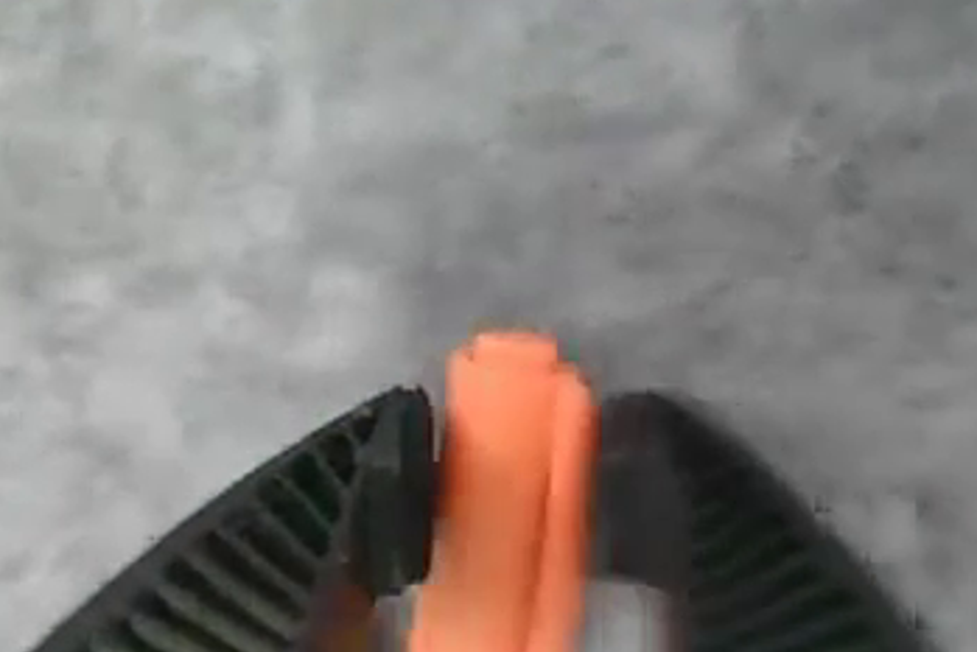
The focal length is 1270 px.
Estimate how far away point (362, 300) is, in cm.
14.5
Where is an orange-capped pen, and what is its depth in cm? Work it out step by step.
Location: (494, 591)
Endpoints: (414, 608), (575, 632)
Span in the image = sqrt((575 - 414)^2 + (632 - 608)^2) = 163 px
Physical span ≈ 1.7 cm
Depth = focal length * physical span / span in the image = 1270 * 1.7 / 163 = 13.2 cm
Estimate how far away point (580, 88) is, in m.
0.138
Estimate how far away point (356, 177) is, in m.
0.144
